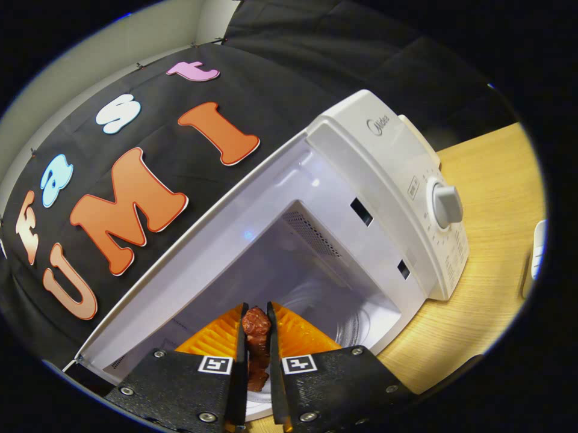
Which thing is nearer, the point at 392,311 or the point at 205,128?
the point at 392,311

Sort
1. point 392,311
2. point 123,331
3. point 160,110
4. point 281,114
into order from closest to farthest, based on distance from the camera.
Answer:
point 123,331
point 392,311
point 160,110
point 281,114

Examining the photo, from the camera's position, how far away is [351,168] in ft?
0.382

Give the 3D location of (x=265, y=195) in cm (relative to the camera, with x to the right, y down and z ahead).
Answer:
(-1.3, -1.4, 10.9)

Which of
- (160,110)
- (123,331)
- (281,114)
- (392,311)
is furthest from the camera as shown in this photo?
(281,114)

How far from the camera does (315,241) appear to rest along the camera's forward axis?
0.527 feet

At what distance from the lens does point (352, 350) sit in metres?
0.062

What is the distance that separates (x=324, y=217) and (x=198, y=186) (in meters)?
0.482

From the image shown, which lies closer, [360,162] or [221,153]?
[360,162]

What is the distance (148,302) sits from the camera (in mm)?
78

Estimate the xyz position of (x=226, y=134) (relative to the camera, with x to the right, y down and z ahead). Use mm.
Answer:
(-195, -309, 550)

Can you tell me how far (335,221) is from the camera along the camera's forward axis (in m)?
0.125

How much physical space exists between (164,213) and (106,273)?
0.297m

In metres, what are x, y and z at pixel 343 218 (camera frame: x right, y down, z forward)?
(0.037, 0.001, 0.127)

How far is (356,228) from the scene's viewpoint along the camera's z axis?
131 mm

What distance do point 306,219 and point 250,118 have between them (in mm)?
621

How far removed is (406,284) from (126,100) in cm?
99.6

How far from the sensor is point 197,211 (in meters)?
0.493

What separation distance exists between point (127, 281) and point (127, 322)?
494 mm

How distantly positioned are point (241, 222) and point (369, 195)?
8.7 cm

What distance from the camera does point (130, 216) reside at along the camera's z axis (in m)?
0.406

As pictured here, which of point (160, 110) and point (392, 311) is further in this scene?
point (160, 110)

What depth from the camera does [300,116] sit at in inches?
26.31
